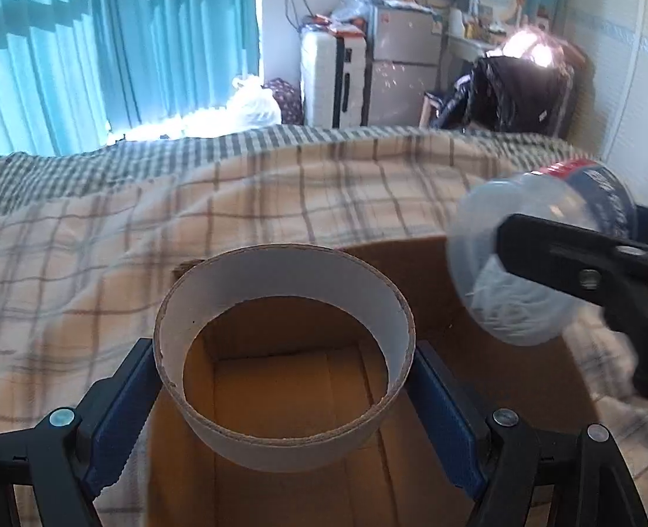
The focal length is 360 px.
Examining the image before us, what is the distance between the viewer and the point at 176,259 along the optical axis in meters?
0.313

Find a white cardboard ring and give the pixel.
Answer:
(285, 445)

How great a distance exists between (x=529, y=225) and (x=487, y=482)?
0.071 m

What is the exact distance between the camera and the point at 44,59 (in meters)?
0.931

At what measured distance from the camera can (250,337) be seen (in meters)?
0.249

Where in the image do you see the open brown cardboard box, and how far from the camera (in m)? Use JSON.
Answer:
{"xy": [413, 510], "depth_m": 0.199}

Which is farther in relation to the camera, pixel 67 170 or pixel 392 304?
pixel 67 170

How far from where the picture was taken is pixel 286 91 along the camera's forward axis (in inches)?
70.47

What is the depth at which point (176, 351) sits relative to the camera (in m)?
0.115

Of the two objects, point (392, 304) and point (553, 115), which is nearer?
point (392, 304)

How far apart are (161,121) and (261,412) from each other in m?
2.250

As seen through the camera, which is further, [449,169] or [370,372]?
[449,169]

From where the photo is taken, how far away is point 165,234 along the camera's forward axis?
316 millimetres

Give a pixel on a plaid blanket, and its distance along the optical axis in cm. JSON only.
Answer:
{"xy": [61, 257], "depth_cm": 31.7}

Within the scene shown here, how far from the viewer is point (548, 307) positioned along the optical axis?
0.362ft

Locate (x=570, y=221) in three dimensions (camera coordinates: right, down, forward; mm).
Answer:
(77, -12, 92)

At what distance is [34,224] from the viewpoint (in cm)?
33.8

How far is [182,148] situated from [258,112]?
3.673 feet

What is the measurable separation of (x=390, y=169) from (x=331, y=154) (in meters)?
0.078

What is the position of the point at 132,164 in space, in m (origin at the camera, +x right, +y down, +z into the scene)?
(-0.273, -0.142, 0.451)
